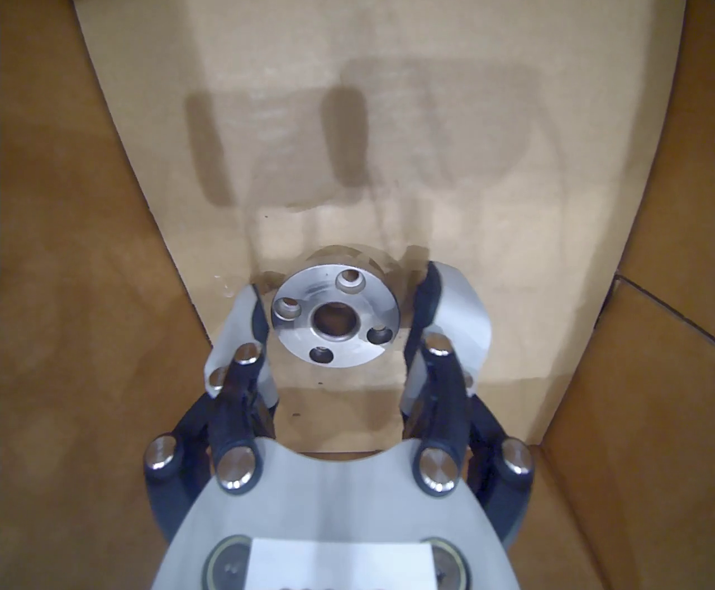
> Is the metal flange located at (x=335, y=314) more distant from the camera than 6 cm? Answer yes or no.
yes
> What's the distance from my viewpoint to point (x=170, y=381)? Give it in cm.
12.5
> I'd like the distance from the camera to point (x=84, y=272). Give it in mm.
88
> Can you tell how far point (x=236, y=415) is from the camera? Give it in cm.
7.1
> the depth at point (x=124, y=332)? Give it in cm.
10.3
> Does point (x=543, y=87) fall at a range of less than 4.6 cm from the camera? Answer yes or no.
no
